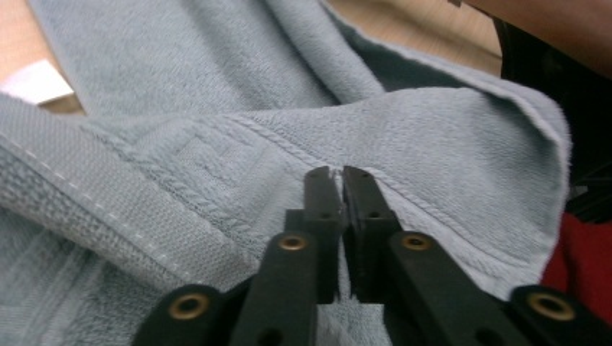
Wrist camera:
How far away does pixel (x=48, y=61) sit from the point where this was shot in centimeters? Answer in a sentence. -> Seen from the camera, pixel (x=48, y=61) lies at a depth of 18.1 cm.
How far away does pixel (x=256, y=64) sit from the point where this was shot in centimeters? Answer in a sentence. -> Seen from the camera, pixel (x=256, y=64) lies at a depth of 22.3 cm.
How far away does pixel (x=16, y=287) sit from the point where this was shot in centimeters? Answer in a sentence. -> Seen from the camera, pixel (x=16, y=287) lies at a depth of 9.8 cm.
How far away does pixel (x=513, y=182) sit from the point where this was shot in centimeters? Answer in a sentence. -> Seen from the camera, pixel (x=513, y=182) lies at a depth of 17.5 cm.
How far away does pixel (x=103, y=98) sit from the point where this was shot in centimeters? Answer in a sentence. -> Seen from the camera, pixel (x=103, y=98) lies at a depth of 18.2 cm.
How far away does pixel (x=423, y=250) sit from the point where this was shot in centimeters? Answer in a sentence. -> Seen from the camera, pixel (x=423, y=250) lies at a depth of 6.7 cm.
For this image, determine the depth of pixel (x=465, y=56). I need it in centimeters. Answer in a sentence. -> Relative to the camera, pixel (x=465, y=56) sits at a depth of 36.5 cm.
